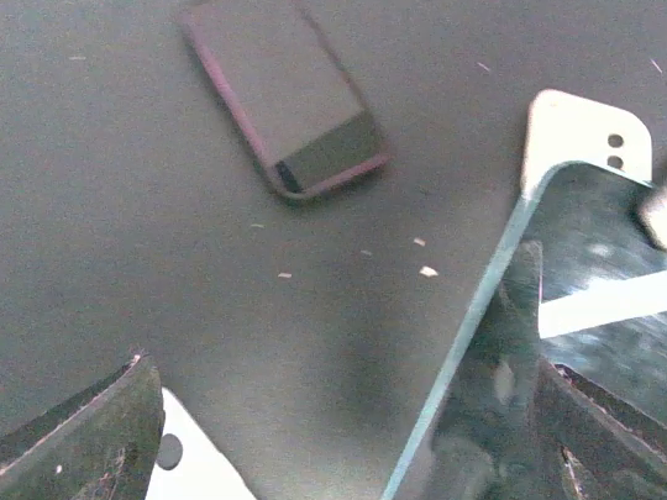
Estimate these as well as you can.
How far from the tips of my gripper is the beige case seen at (582, 133)?
Options: 28 cm | 13 cm | 19 cm | 9 cm
28 cm
